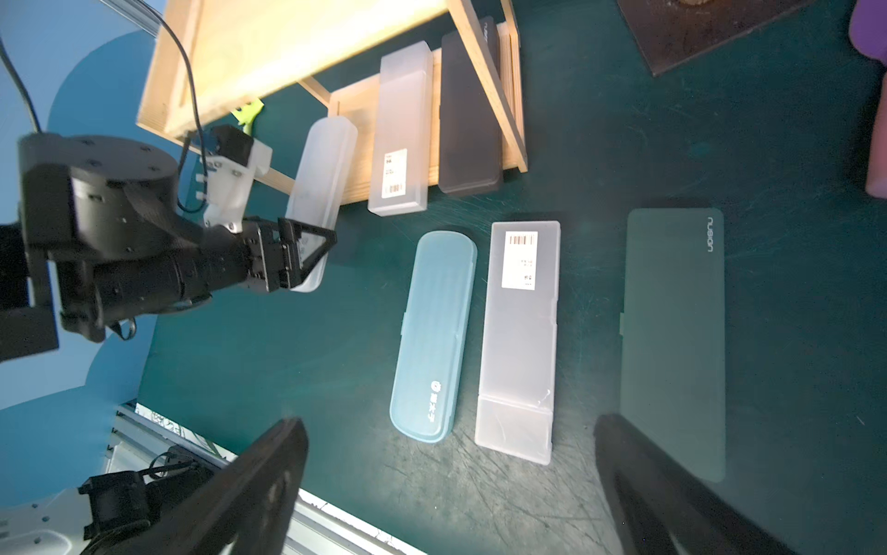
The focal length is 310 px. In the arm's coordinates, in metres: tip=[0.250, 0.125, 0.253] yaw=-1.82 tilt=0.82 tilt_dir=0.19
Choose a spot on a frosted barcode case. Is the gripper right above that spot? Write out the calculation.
Frosted barcode case: pixel (402, 147)
Going straight down, the gripper lands at: (544, 382)
Gap right in the image ≈ -0.147 m
Gap up in the image ≈ 0.256 m
Image right, in the arm's axes = (cos(yaw), sin(yaw)) = (cos(-1.82), sin(-1.82)) = (-0.247, -0.969)
Image up, in the arm's axes = (-sin(yaw), cos(yaw)) = (0.969, -0.247)
Move = gap right · image right + gap up · image up = -0.147 · (-0.247, -0.969) + 0.256 · (0.969, -0.247) = (0.284, 0.079) m
New position = tip + move = (0.250, 0.125) + (0.284, 0.079) = (0.534, 0.204) m
Length of the move = √(0.284² + 0.079²) = 0.295 m
Lined up (within 0.02 m)? 0.295 ≥ 0.02, so no
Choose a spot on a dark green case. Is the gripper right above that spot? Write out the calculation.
Dark green case: pixel (672, 317)
Going straight down, the gripper lands at: (544, 382)
Gap right in the image ≈ 0.108 m
Gap up in the image ≈ 0.052 m
Image right, in the arm's axes = (cos(yaw), sin(yaw)) = (cos(-1.82), sin(-1.82)) = (-0.247, -0.969)
Image up, in the arm's axes = (-sin(yaw), cos(yaw)) = (0.969, -0.247)
Move = gap right · image right + gap up · image up = 0.108 · (-0.247, -0.969) + 0.052 · (0.969, -0.247) = (0.024, -0.117) m
New position = tip + move = (0.250, 0.125) + (0.024, -0.117) = (0.274, 0.008) m
Length of the move = √(0.024² + (-0.117)²) = 0.119 m
Lined up (within 0.02 m)? 0.119 ≥ 0.02, so no
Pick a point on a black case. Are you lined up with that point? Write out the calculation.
Black case: pixel (469, 126)
Going straight down, the gripper lands at: (544, 382)
Gap right in the image ≈ -0.059 m
Gap up in the image ≈ 0.259 m
Image right, in the arm's axes = (cos(yaw), sin(yaw)) = (cos(-1.82), sin(-1.82)) = (-0.247, -0.969)
Image up, in the arm's axes = (-sin(yaw), cos(yaw)) = (0.969, -0.247)
Move = gap right · image right + gap up · image up = -0.059 · (-0.247, -0.969) + 0.259 · (0.969, -0.247) = (0.266, -0.007) m
New position = tip + move = (0.250, 0.125) + (0.266, -0.007) = (0.516, 0.118) m
Length of the move = √(0.266² + (-0.007)²) = 0.266 m
Lined up (within 0.02 m)? 0.266 ≥ 0.02, so no
